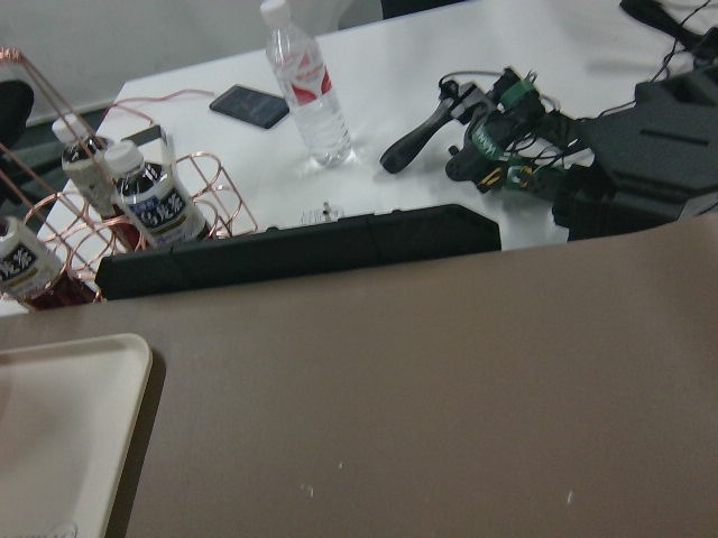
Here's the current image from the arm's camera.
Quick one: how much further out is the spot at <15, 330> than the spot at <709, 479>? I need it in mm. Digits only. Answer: 236
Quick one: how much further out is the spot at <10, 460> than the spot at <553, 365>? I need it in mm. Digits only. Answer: 61
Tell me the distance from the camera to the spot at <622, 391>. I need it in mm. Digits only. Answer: 351
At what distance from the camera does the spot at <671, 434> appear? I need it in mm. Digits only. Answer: 327
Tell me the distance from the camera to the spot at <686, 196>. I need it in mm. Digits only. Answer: 373
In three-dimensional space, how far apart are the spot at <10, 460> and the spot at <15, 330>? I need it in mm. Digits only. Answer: 159
